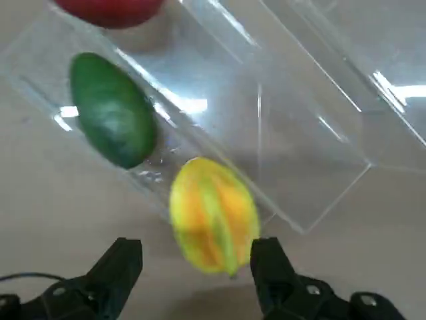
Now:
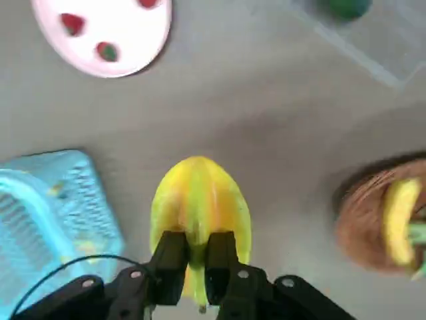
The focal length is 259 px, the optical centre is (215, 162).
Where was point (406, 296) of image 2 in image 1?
out of view
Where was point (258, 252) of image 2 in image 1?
out of view
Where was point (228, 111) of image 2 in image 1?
out of view
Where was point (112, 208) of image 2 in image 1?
out of view
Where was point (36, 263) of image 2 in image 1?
out of view
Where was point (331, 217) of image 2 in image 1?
out of view
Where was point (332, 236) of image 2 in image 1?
out of view
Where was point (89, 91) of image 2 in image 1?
out of view
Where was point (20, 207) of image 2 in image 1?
out of view
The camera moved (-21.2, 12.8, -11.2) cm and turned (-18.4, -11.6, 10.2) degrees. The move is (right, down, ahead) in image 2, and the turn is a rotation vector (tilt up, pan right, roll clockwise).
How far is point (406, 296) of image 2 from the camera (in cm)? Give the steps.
Match in image 1: out of view, so can't triangulate
Estimated depth ~ 62.1 cm
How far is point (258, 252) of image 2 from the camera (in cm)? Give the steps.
Match in image 1: out of view, so can't triangulate
Estimated depth ~ 58.4 cm
